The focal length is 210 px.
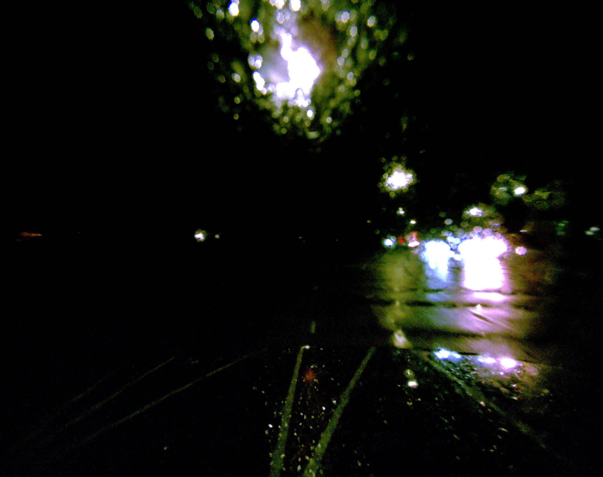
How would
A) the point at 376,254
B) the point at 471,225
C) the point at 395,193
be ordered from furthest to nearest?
the point at 471,225 → the point at 395,193 → the point at 376,254

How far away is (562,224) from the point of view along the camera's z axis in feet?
144

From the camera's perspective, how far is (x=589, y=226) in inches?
1625

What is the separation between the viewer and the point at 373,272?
10368 mm

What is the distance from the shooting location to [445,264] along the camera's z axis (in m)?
12.9

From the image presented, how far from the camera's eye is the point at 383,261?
15.6 m

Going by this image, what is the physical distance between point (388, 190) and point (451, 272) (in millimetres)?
28276

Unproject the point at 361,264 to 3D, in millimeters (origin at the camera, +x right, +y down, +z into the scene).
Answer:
(3787, 1510, 13735)

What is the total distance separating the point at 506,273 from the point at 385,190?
1109 inches

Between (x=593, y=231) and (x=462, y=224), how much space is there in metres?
28.6

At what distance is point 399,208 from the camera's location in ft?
115

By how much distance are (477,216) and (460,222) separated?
455cm

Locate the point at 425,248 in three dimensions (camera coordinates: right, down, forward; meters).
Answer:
(23.22, 1.37, 40.19)

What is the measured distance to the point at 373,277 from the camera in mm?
9016

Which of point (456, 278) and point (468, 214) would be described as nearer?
point (456, 278)

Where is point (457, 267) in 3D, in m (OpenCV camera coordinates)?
(8.48, 1.48, 11.61)

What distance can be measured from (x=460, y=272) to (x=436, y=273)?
124 cm

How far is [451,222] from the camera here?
43.8 m

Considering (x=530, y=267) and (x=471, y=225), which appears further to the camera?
(x=471, y=225)

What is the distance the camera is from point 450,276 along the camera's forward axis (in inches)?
364

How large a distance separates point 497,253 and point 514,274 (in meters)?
10.1

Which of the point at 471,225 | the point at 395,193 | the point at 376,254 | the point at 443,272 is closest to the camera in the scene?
the point at 443,272

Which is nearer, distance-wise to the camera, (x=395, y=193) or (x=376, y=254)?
(x=376, y=254)
